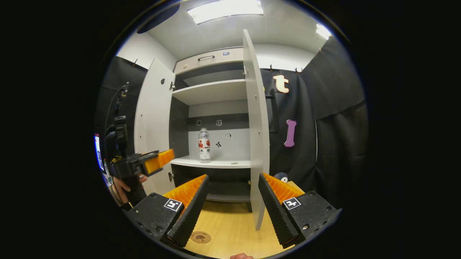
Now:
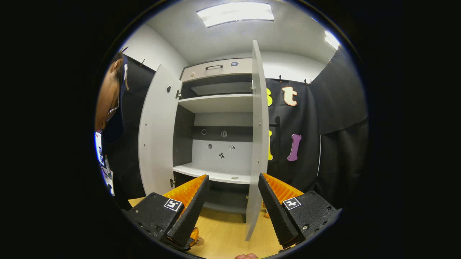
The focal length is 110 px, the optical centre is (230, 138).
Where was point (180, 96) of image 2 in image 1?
[174, 88]
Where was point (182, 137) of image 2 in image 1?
[178, 130]
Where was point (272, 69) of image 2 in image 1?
[262, 60]
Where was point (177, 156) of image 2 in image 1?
[173, 148]
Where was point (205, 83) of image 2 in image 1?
[197, 74]
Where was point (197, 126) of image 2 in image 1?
[192, 118]
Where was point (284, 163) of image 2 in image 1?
[282, 149]
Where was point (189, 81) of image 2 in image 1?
[182, 72]
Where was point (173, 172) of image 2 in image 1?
[171, 165]
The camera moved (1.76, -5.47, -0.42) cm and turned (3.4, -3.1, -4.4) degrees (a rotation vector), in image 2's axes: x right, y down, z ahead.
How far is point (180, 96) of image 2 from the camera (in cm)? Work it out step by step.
Match in image 1: (174, 88)
Lens distortion: too large to triangulate
Estimated depth ≈ 65.7 cm
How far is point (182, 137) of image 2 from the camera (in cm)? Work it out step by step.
Match in image 1: (178, 130)
Lens distortion: too large to triangulate
Estimated depth ≈ 75.3 cm
